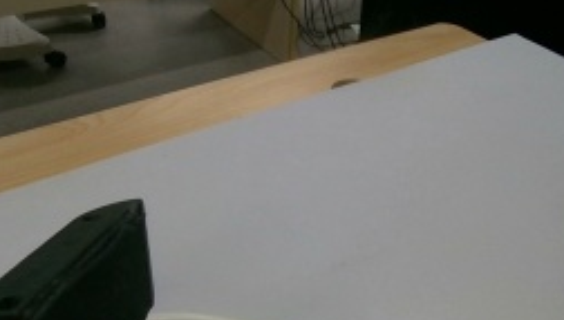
[request] Which of point 10,3 and point 86,12 is at the front, depth-wise?
[reply] point 10,3
[request] Distance of point 484,242 from the lens? Roughly is fine. Spell it out.
[reply] three hundred eighteen millimetres
[request] distance from camera to point 549,287? Roughly is fine. Spell it out.
[reply] two hundred ninety-one millimetres
[request] Compare the depth of point 410,195 and point 184,30. Which is farther?
[reply] point 184,30
[request] Let me know the depth of point 397,274. Roughly is fine. Spell it out.
[reply] two hundred ninety-four millimetres
[request] Measure how far point 410,195 and point 184,30 are from each other. Roughly is fine. Spell it out.
[reply] one thousand seven hundred eighty-five millimetres
